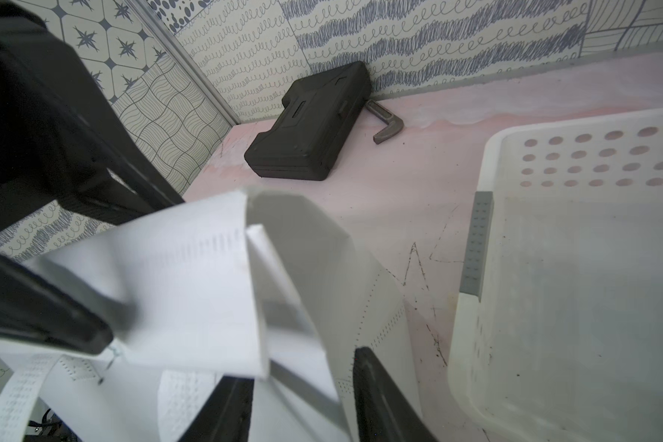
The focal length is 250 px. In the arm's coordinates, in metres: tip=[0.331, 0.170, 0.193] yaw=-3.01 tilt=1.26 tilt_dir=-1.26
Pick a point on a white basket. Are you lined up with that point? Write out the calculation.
White basket: at (557, 353)
Going straight down, the gripper lands at: (405, 421)
Error right in the image ≈ 0.121 m
Error up in the image ≈ 0.032 m
Image right, in the arm's axes = (cos(yaw), sin(yaw)) = (cos(-3.01), sin(-3.01)) = (-0.991, -0.131)
Image up, in the arm's axes = (-sin(yaw), cos(yaw)) = (0.131, -0.991)
Move = error right × image right + error up × image up = 0.121 × (-0.991, -0.131) + 0.032 × (0.131, -0.991) = (-0.116, -0.048) m
New position = tip + move = (0.331, 0.170) + (-0.116, -0.048) = (0.215, 0.122) m
Length of the move = √((-0.116)² + (-0.048)²) = 0.126 m
Lined up (within 0.02 m)? 0.126 ≥ 0.02, so no
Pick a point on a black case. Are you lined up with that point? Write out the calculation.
Black case: at (296, 151)
Going straight down, the gripper lands at: (405, 421)
Error right in the image ≈ -0.072 m
Error up in the image ≈ 0.327 m
Image right, in the arm's axes = (cos(yaw), sin(yaw)) = (cos(-3.01), sin(-3.01)) = (-0.991, -0.131)
Image up, in the arm's axes = (-sin(yaw), cos(yaw)) = (0.131, -0.991)
Move = error right × image right + error up × image up = -0.072 × (-0.991, -0.131) + 0.327 × (0.131, -0.991) = (0.114, -0.315) m
New position = tip + move = (0.331, 0.170) + (0.114, -0.315) = (0.445, -0.145) m
Length of the move = √(0.114² + (-0.315)²) = 0.335 m
Lined up (within 0.02 m)? 0.335 ≥ 0.02, so no
